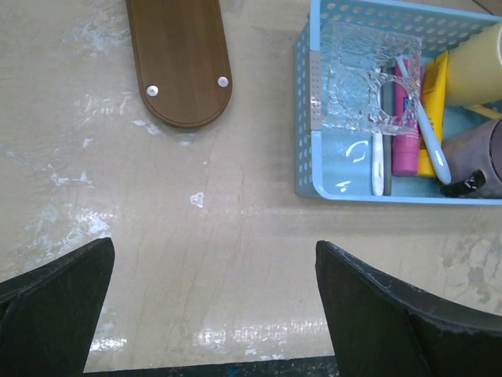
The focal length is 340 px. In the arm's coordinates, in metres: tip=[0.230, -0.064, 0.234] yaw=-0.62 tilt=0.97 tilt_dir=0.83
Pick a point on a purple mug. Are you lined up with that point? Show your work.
Purple mug: pixel (501, 153)
Spot straight below the gripper: (186, 236)
Error right in the image ~ 0.342 m
Error up in the image ~ 0.092 m
Image right, in the arm's axes = (cos(yaw), sin(yaw)) = (cos(-0.62), sin(-0.62)) = (0.814, -0.581)
Image up, in the arm's axes = (-sin(yaw), cos(yaw)) = (0.581, 0.814)
Move = error right * image right + error up * image up = 0.342 * (0.814, -0.581) + 0.092 * (0.581, 0.814) = (0.332, -0.124) m
Goal = tip + move = (0.230, -0.064) + (0.332, -0.124) = (0.562, -0.188) m
Length of the move = sqrt(0.332**2 + (-0.124)**2) = 0.354 m
Lined up (within 0.02 m)? 0.354 >= 0.02, so no
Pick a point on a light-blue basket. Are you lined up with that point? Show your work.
Light-blue basket: pixel (314, 173)
Spot straight below the gripper: (186, 236)
Error right in the image ~ 0.113 m
Error up in the image ~ 0.060 m
Image right, in the arm's axes = (cos(yaw), sin(yaw)) = (cos(-0.62), sin(-0.62)) = (0.814, -0.581)
Image up, in the arm's axes = (-sin(yaw), cos(yaw)) = (0.581, 0.814)
Move = error right * image right + error up * image up = 0.113 * (0.814, -0.581) + 0.060 * (0.581, 0.814) = (0.127, -0.017) m
Goal = tip + move = (0.230, -0.064) + (0.127, -0.017) = (0.357, -0.081) m
Length of the move = sqrt(0.127**2 + (-0.017)**2) = 0.128 m
Lined up (within 0.02 m)? 0.128 >= 0.02, so no
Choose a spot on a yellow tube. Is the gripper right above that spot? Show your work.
Yellow tube: pixel (432, 100)
Spot straight below the gripper: (186, 236)
Error right in the image ~ 0.289 m
Error up in the image ~ 0.163 m
Image right, in the arm's axes = (cos(yaw), sin(yaw)) = (cos(-0.62), sin(-0.62)) = (0.814, -0.581)
Image up, in the arm's axes = (-sin(yaw), cos(yaw)) = (0.581, 0.814)
Move = error right * image right + error up * image up = 0.289 * (0.814, -0.581) + 0.163 * (0.581, 0.814) = (0.330, -0.035) m
Goal = tip + move = (0.230, -0.064) + (0.330, -0.035) = (0.560, -0.099) m
Length of the move = sqrt(0.330**2 + (-0.035)**2) = 0.332 m
Lined up (within 0.02 m)? 0.332 >= 0.02, so no
